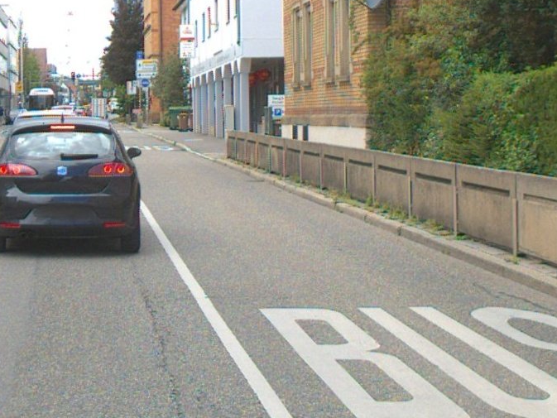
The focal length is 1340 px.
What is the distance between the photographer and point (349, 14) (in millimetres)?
31013

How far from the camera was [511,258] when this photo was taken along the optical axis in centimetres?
1349

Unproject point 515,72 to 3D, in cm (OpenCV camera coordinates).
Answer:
(346, -194, 2027)

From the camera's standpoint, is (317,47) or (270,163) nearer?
(270,163)

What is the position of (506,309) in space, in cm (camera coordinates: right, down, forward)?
(176, 75, 1093)

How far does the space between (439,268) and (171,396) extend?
653 cm

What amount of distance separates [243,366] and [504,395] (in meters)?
1.63

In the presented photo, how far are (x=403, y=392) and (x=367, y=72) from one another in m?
20.0

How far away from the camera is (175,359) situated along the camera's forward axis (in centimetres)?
857

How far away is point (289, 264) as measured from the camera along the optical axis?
542 inches

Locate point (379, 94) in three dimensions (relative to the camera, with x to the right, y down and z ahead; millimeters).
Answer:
(1995, -2180, 27106)

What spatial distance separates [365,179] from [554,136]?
4.21 m

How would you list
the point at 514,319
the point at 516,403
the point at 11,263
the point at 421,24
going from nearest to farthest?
1. the point at 516,403
2. the point at 514,319
3. the point at 11,263
4. the point at 421,24

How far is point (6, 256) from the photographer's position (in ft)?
46.4

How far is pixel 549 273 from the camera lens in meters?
12.4

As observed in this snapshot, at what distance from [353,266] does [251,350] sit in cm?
486

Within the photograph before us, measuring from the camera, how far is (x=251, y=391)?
25.1 ft

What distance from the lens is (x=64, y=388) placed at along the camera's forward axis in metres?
7.54

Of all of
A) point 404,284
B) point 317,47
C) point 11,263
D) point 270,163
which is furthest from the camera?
point 317,47

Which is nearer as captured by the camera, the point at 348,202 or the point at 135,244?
the point at 135,244

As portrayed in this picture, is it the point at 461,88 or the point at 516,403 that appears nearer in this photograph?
the point at 516,403

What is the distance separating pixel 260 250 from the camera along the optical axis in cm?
1502

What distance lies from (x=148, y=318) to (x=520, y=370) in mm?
2961
